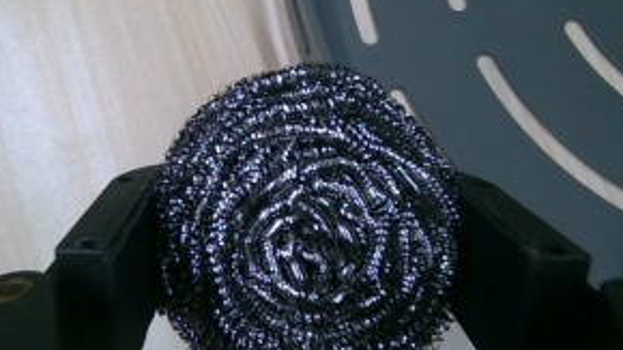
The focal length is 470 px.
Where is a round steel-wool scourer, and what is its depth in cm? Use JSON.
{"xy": [306, 190], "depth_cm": 6.7}
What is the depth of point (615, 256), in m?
0.185
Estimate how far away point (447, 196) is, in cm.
7.1
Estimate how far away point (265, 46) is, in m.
0.196
